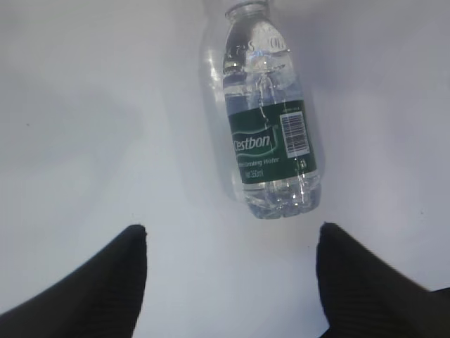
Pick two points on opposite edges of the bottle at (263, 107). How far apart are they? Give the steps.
Real size ≈ 5.9 cm
Opposite edges: (228, 115), (303, 100)
Size in pixels = √((303 - 228)² + (115 - 100)²) = 76 px
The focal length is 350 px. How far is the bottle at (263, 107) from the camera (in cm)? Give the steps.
Distance = focal length × real size / size in pixels = 350 × 5.9 / 76 = 27.2 cm
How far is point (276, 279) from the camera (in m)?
0.32
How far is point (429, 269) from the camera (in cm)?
31.6
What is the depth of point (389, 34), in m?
0.30
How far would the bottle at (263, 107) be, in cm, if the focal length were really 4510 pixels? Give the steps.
Distance = focal length × real size / size in pixels = 4510 × 5.9 / 76 = 350.1 cm
